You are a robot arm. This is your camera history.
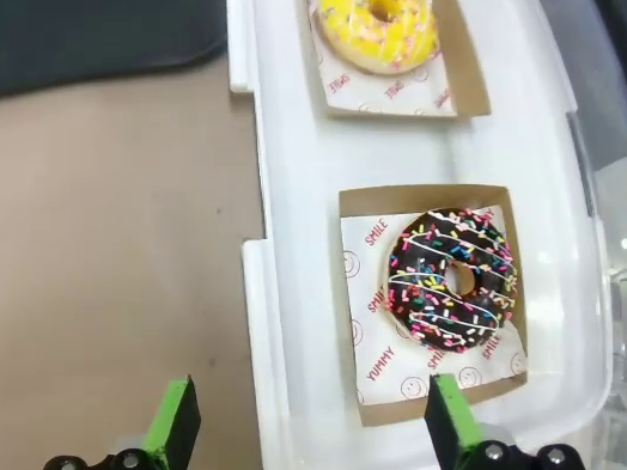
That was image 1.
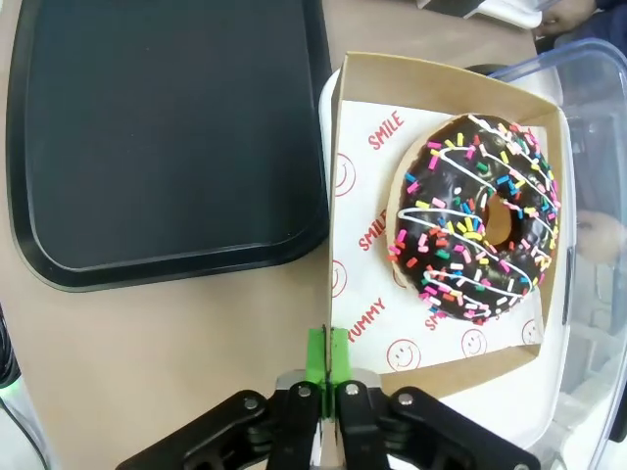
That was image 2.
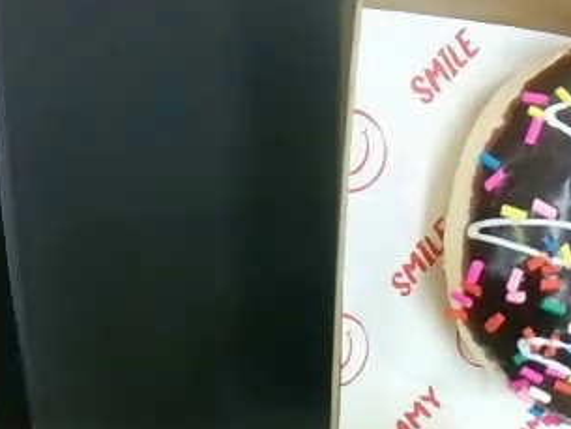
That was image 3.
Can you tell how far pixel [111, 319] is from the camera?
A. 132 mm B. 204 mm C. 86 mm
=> B
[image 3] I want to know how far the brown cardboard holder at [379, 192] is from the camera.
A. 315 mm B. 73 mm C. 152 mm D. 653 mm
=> C
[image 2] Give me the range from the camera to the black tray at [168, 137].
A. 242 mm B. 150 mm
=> A
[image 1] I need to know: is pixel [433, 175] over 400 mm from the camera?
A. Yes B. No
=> B
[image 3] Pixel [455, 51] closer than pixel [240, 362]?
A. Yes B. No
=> A
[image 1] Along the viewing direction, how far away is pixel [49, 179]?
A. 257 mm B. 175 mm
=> A
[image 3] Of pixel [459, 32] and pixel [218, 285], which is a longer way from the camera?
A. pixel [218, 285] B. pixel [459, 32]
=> A
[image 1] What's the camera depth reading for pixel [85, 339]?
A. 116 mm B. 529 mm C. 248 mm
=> C
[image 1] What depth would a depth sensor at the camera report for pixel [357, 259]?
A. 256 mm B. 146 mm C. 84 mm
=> A
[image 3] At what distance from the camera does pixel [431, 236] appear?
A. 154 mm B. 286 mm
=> A
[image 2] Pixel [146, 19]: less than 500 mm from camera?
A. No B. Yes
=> B
